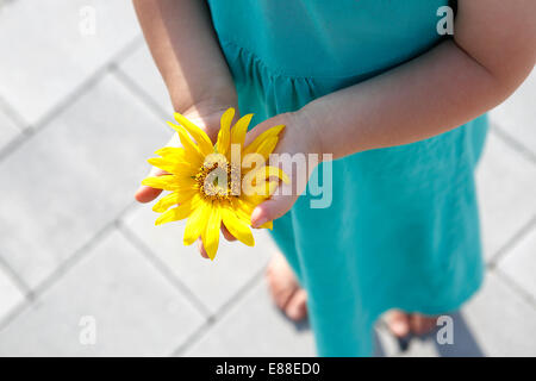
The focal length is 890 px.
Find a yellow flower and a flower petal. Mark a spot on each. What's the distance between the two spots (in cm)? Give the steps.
Yellow flower: at (216, 180), depth: about 58.3 cm
Flower petal: at (212, 231), depth: about 58.1 cm
Gap in the image plane: about 3.4 cm
Depth gap = 58.3 - 58.1 = 0.2 cm
Total distance = sqrt(gap in the image plane^2 + depth gap^2) = sqrt(3.4^2 + 0.2^2) = 3.4 cm
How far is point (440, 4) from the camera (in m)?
0.553
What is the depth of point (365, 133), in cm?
58.5
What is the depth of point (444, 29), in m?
0.569
